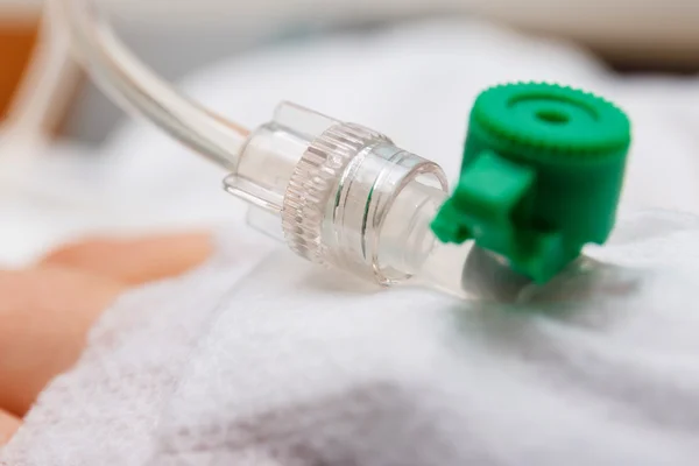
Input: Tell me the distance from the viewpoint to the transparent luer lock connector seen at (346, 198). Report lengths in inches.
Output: 3.1
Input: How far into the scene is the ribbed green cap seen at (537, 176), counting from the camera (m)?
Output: 0.070
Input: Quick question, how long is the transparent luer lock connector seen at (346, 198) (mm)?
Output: 17
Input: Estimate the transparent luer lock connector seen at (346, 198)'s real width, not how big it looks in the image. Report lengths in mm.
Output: 10
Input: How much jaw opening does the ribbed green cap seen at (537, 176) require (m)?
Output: 0.010
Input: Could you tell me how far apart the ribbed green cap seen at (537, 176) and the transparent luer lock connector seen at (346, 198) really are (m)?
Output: 0.014
